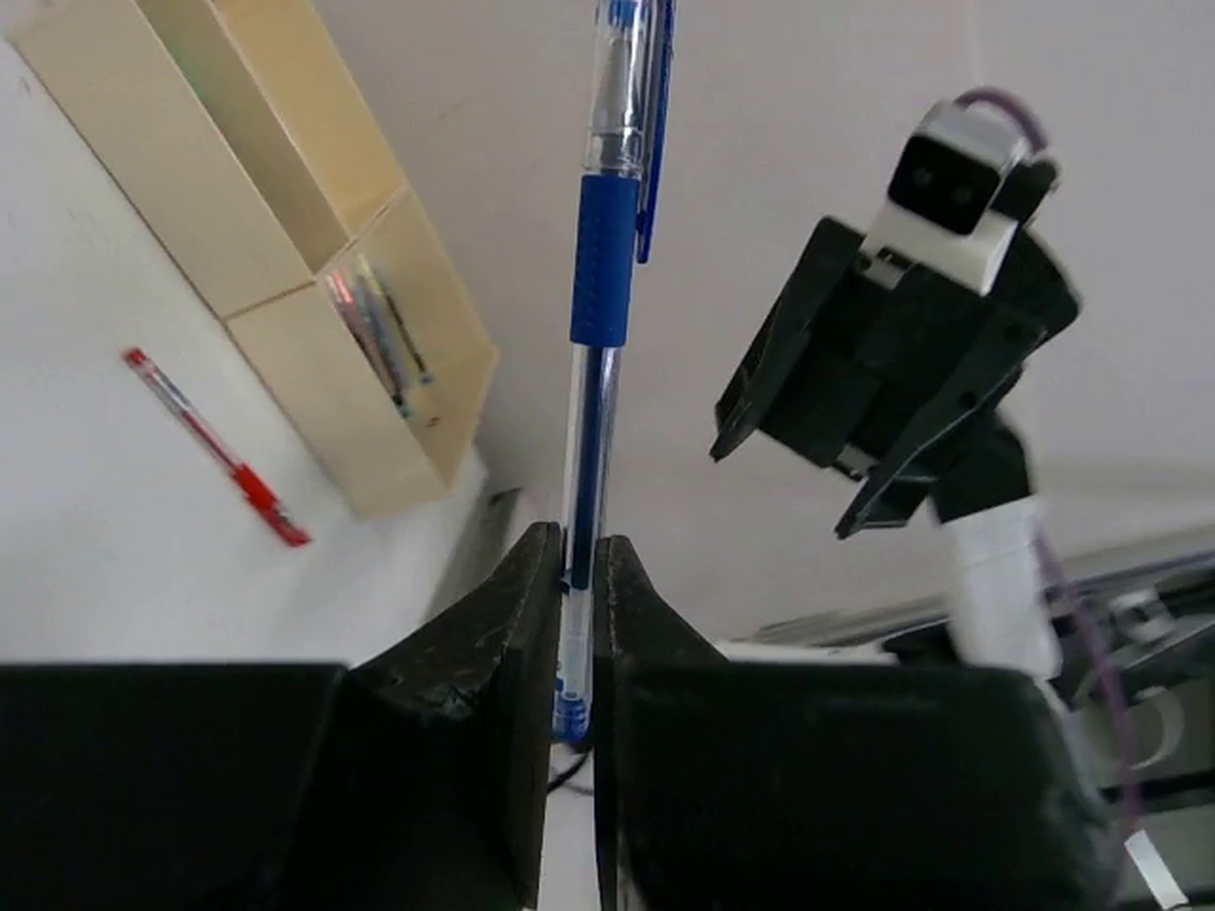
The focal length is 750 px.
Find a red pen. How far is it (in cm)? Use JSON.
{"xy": [259, 494], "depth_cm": 43.3}
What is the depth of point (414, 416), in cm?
63.5
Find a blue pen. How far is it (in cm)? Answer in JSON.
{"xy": [635, 29], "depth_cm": 11.9}
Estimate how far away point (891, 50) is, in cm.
62.6
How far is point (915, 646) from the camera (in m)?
0.627
